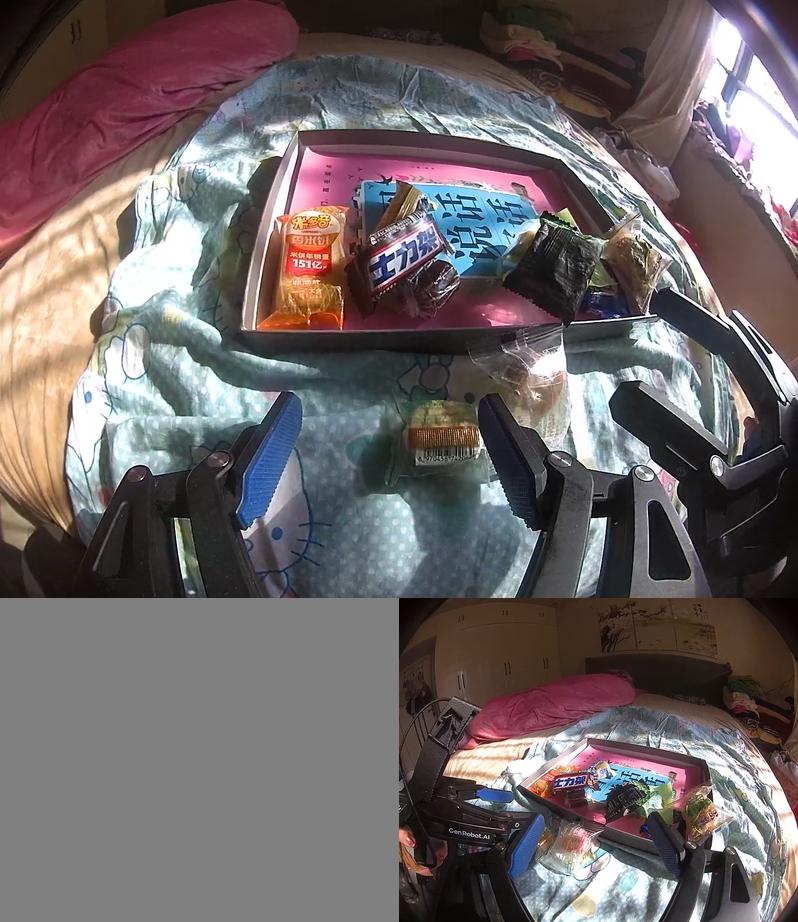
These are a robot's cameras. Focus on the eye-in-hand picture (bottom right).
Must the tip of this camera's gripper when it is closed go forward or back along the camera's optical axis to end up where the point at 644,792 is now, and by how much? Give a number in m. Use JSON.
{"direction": "forward", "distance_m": 0.034}

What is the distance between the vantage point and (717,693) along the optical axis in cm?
121.3

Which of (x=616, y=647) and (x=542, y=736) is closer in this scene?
(x=542, y=736)

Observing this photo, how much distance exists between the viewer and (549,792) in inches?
9.57

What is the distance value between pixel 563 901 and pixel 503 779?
28.8 cm

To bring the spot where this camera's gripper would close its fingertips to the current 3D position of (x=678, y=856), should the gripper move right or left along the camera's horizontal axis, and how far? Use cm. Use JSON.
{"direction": "right", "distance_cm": 4.2}

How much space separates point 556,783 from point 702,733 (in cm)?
55.4

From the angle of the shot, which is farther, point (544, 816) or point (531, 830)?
point (544, 816)

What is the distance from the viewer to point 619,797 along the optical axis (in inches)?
6.97

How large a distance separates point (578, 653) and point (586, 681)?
2.10 metres

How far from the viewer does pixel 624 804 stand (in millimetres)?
164

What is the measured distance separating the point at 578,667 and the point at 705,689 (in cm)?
210.2

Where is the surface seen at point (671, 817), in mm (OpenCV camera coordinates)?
(93, 56, 169)

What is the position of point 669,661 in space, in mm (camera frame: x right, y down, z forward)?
(952, -1448, 1434)

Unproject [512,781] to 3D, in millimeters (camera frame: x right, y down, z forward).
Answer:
(-173, 18, 279)

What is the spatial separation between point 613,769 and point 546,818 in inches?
6.66

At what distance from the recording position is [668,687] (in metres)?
1.58

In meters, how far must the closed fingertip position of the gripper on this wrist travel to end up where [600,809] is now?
0.10

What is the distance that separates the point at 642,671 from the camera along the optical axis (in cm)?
170.5

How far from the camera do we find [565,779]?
23.6 cm

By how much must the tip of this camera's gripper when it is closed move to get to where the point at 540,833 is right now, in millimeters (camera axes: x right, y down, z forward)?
(-44, 10, -24)

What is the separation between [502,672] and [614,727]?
2.27 metres

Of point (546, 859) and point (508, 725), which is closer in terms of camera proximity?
point (546, 859)

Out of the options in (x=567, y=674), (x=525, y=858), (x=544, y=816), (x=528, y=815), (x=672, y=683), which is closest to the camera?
(x=525, y=858)

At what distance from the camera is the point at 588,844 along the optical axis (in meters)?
0.16

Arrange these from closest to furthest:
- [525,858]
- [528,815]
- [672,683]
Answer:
[525,858], [528,815], [672,683]

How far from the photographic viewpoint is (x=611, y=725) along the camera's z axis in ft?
1.86
